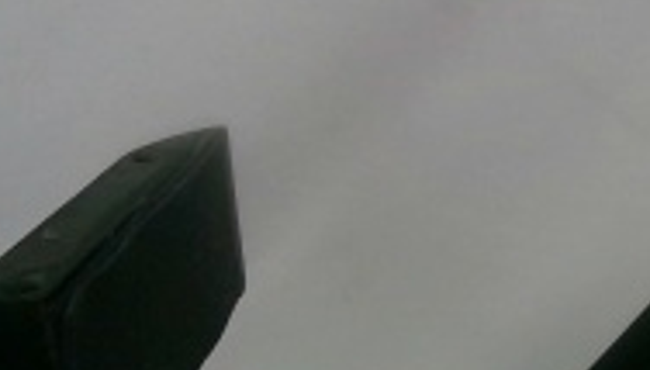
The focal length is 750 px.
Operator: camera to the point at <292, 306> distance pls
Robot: 25 cm
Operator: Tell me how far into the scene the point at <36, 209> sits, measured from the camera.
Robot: 24 cm
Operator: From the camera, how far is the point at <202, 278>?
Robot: 10 cm
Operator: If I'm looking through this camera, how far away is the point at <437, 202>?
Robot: 24 cm
